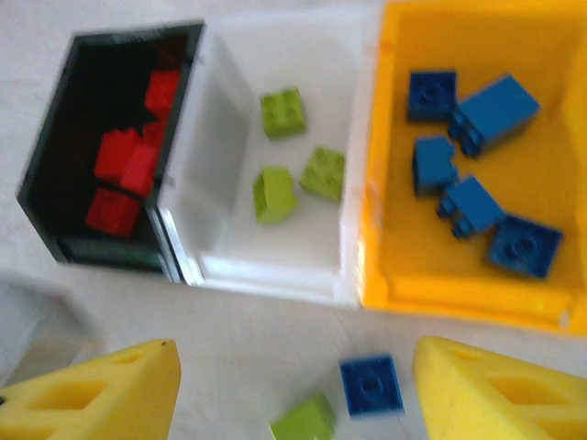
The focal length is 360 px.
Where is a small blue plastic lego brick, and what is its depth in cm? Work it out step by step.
Location: (370, 380)
Endpoints: (344, 389), (396, 381)
Apparent span = √((396 − 344)² + (389 − 381)²) = 53 px
Actual span ≈ 3.1 cm
Distance = focal length × actual span / apparent span = 360 × 3.1 / 53 = 21.1 cm
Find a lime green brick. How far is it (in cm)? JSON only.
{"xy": [310, 421], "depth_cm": 20.7}
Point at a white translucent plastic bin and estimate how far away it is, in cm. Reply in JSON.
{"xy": [321, 50], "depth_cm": 25.0}
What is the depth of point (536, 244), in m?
0.21
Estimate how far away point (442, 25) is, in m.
0.21
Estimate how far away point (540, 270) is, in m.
0.20
